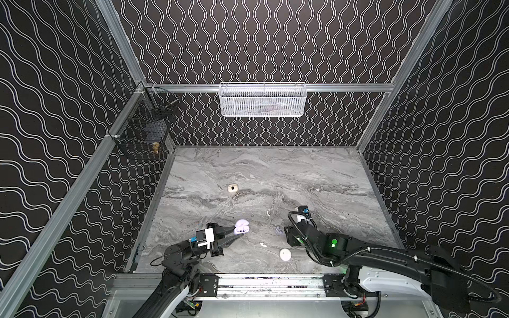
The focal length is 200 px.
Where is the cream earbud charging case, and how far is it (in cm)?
(232, 188), 101.7 cm
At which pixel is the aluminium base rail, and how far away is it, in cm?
(332, 291), 74.1 cm
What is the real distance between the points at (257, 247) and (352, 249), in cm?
42.0
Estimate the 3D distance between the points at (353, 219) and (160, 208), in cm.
93.7
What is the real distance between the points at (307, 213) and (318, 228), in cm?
25.3
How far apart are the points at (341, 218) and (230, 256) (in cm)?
54.3
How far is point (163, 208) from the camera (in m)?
0.972
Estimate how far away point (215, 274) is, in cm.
78.9
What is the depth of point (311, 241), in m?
0.602
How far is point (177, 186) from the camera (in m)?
1.048
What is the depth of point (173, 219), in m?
0.936
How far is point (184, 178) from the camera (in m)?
1.079
